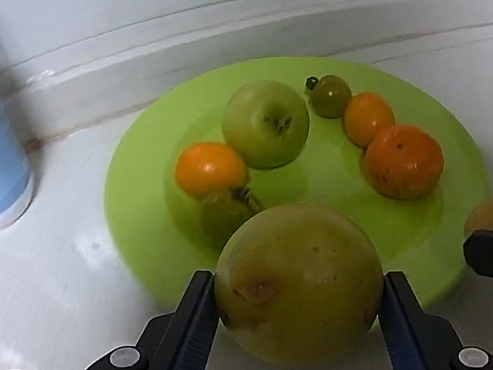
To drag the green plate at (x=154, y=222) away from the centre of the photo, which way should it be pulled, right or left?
left

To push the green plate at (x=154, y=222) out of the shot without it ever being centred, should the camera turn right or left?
right

